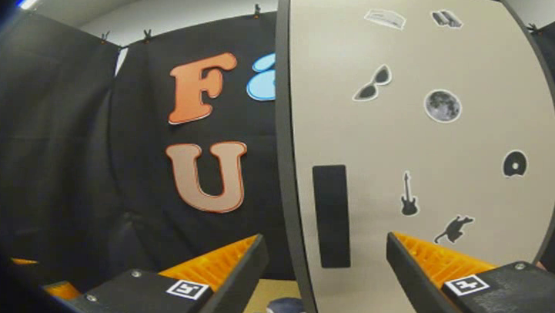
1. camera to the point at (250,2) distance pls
148.1 centimeters or so.
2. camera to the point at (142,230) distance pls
92.3 centimeters or so.
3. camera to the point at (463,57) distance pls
21.9 centimeters or so.
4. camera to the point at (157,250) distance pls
92.3 centimeters or so.
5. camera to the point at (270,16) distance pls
87.6 centimeters or so.
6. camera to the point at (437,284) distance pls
7.3 centimeters or so.
